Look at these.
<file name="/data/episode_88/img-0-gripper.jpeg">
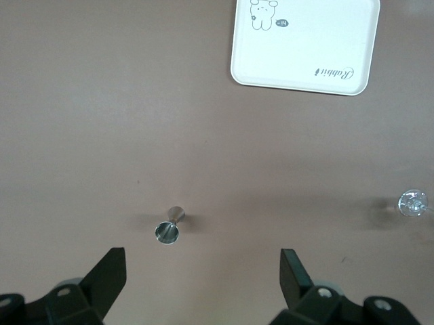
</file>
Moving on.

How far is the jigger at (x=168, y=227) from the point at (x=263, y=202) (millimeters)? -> 233
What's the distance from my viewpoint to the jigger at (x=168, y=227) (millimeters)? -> 530
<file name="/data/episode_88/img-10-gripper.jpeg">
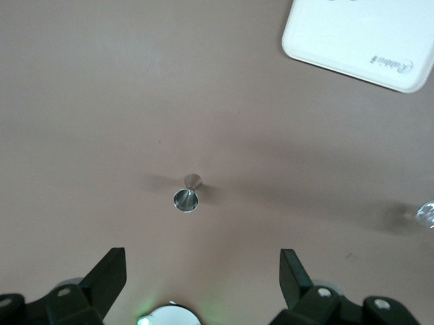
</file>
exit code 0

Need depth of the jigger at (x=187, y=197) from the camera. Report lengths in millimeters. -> 509
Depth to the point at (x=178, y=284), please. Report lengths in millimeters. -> 679
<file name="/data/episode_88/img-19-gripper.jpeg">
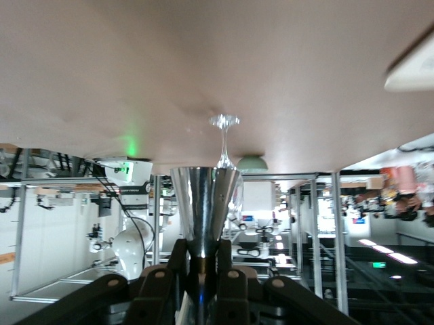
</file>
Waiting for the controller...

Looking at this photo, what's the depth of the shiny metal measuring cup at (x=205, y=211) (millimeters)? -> 139
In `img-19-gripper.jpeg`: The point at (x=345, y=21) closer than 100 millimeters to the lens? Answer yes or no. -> No.
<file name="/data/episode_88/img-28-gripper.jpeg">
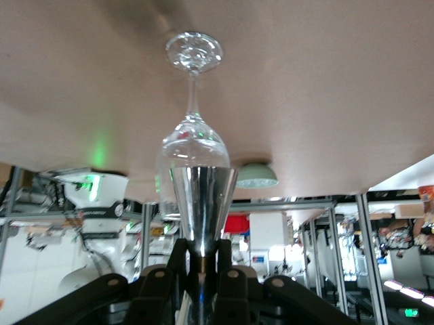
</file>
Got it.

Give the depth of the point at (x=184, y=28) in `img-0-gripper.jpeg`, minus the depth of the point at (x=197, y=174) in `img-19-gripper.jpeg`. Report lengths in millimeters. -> 435
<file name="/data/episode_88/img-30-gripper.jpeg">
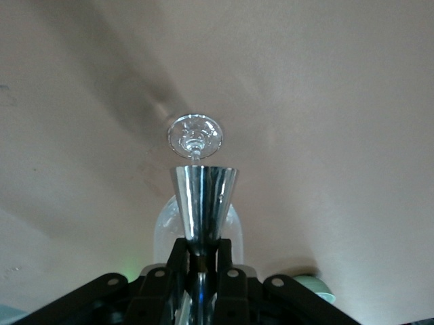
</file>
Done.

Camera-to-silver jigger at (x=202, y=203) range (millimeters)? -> 149
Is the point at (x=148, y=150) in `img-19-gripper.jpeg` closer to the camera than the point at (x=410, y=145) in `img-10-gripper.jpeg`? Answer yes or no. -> No.
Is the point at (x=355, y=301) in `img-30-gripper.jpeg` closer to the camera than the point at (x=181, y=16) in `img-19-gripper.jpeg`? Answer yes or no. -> No.
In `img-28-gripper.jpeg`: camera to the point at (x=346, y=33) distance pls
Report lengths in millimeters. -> 289
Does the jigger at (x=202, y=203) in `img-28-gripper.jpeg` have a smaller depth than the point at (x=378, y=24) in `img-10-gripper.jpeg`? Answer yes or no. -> Yes.
